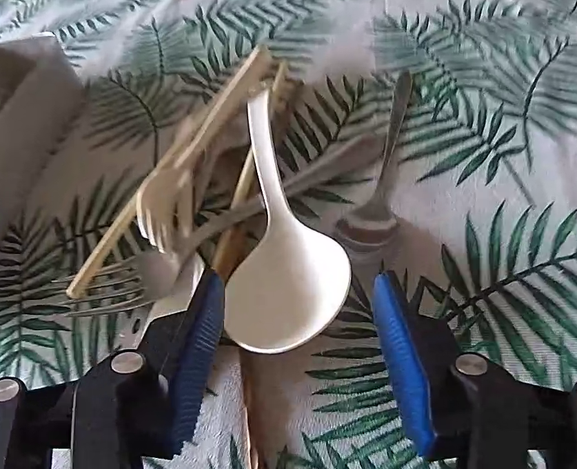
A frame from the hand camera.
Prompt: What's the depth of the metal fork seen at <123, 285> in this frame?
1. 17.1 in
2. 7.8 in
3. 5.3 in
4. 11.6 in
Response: 2. 7.8 in

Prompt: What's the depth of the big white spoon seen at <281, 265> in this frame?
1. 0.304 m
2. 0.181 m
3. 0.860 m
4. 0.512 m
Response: 2. 0.181 m

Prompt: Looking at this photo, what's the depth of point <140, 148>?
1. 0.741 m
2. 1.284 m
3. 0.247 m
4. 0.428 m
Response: 3. 0.247 m

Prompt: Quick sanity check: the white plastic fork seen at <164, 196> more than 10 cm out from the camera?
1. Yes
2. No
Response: 1. Yes

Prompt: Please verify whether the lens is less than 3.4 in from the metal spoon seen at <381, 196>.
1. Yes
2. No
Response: 2. No

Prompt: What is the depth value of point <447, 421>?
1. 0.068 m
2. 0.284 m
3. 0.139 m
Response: 1. 0.068 m

